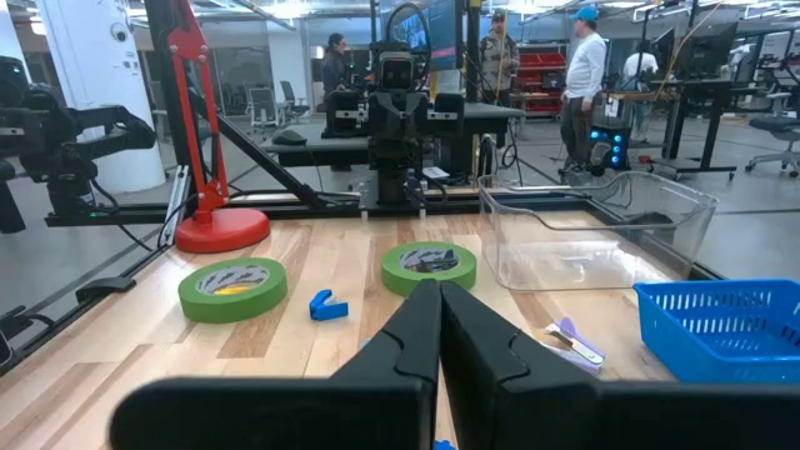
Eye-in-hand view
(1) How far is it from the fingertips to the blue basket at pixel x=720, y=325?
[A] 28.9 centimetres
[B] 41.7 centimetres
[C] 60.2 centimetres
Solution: [B] 41.7 centimetres
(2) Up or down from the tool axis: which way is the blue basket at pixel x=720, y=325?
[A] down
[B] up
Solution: [A] down
